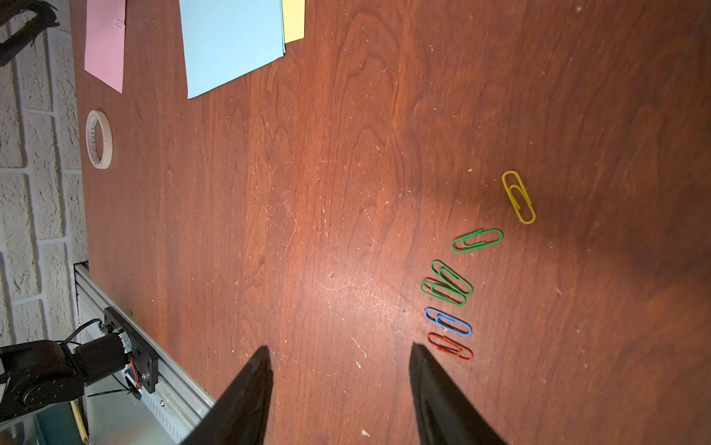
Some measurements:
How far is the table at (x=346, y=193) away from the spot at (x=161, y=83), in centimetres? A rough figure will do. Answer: The distance from the table at (x=346, y=193) to the spot at (x=161, y=83) is 29 centimetres.
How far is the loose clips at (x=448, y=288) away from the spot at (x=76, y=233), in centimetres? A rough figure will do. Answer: The distance from the loose clips at (x=448, y=288) to the spot at (x=76, y=233) is 80 centimetres.
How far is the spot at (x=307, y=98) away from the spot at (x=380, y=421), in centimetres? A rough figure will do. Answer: The distance from the spot at (x=307, y=98) to the spot at (x=380, y=421) is 25 centimetres.
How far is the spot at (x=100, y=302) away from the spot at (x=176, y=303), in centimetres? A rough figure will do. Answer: The distance from the spot at (x=100, y=302) to the spot at (x=176, y=303) is 32 centimetres.
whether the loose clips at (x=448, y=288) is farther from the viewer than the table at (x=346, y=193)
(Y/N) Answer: N.
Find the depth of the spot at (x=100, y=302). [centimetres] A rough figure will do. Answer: The camera is separated from the spot at (x=100, y=302) by 52 centimetres.
